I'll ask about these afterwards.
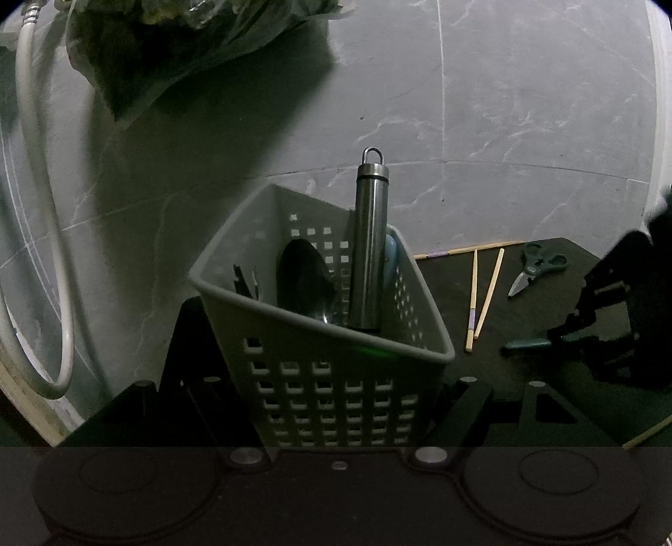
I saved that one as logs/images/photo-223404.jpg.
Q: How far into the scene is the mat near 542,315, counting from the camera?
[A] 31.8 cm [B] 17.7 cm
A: A
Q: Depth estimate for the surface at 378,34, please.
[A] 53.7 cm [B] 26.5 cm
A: B
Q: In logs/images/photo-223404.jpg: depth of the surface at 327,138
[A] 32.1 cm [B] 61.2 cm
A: A
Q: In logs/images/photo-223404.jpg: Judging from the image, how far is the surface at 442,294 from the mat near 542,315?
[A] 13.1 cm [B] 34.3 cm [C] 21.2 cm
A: A
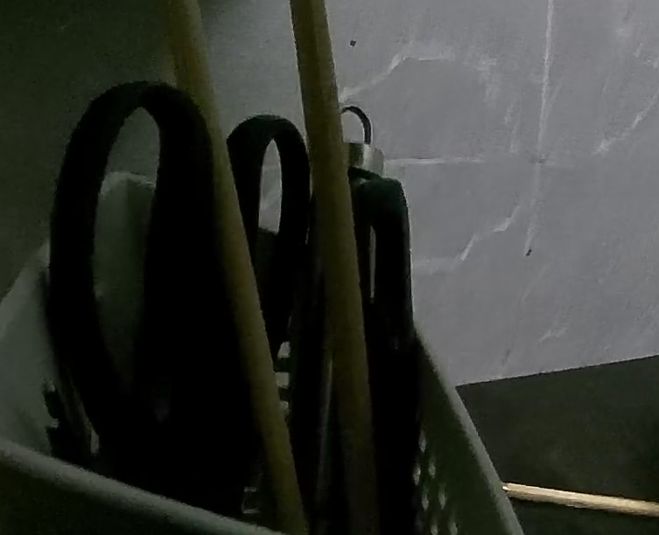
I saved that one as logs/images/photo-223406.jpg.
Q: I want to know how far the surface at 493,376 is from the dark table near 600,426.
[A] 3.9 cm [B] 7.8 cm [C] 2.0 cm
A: B
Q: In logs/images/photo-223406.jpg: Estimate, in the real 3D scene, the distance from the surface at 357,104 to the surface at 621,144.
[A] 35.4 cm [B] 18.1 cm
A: B
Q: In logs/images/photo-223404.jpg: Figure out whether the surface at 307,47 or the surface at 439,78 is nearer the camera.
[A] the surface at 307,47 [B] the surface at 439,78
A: A
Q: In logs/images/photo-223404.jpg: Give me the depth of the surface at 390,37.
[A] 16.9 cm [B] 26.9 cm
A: B
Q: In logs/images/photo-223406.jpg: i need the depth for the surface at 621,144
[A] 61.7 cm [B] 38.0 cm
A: B
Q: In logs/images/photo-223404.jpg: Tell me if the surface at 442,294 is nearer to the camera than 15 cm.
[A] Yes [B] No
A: B
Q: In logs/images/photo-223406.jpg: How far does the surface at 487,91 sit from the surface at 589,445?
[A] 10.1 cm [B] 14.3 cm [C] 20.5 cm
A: C
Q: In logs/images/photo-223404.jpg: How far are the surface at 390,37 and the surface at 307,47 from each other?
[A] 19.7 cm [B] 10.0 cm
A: B
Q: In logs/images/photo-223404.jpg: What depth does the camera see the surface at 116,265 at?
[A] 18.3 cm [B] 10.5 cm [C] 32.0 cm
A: C
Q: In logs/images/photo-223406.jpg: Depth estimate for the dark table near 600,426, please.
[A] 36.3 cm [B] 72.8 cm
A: A
